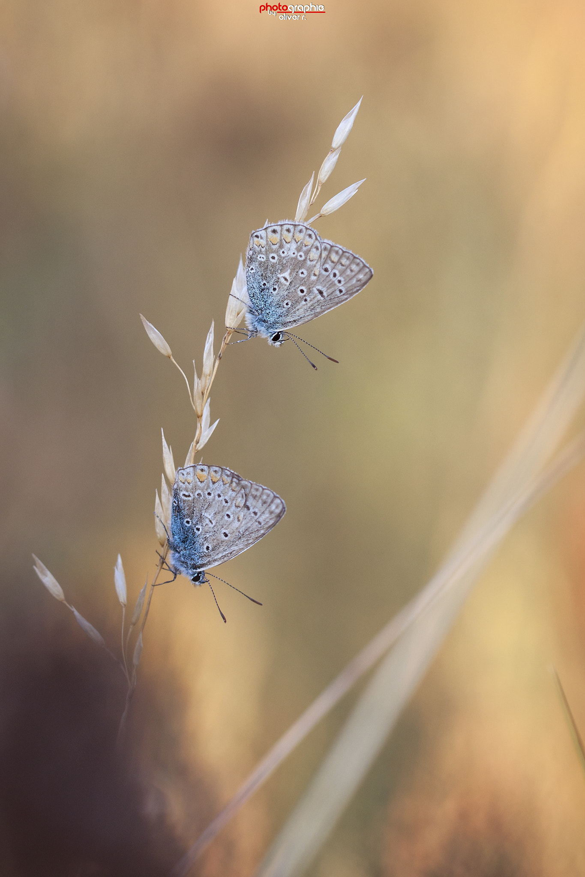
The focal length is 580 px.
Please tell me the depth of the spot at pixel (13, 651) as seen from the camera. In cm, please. The spot at pixel (13, 651) sits about 10.3 cm away.
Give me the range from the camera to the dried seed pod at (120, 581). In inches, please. Approximately 3.4 in.
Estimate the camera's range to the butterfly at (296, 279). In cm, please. It's roughly 8.1 cm from the lens.
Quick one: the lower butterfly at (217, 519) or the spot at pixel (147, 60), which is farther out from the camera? The spot at pixel (147, 60) sits farther back.
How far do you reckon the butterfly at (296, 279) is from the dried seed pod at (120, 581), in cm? Around 5.1 cm, point to point.
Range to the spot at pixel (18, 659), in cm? It's about 10.2 cm away.
